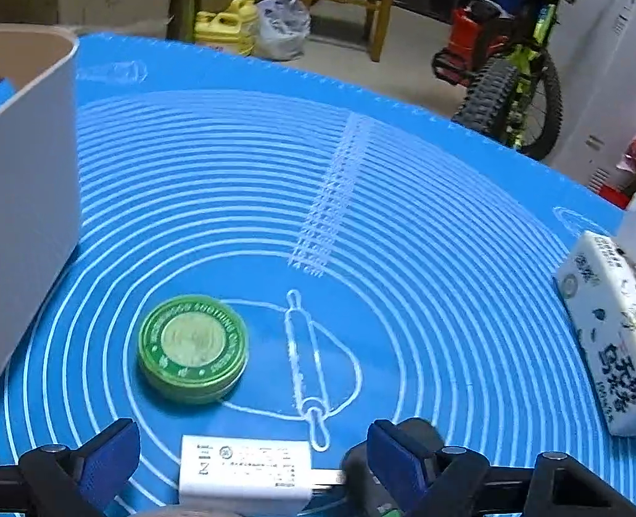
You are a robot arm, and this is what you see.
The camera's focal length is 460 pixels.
Input: How far does the camera sit from the tissue pack near (632, 339) in inches? Tell me briefly.
Output: 8.9 inches.
Input: Does the camera see the spot at pixel (491, 181) at a greater distance than the white charger plug near (243, 471)?
Output: yep
Input: Does the camera see the spot at pixel (412, 111) from a shorter distance than the round green tin near (192, 348)?
Output: nope
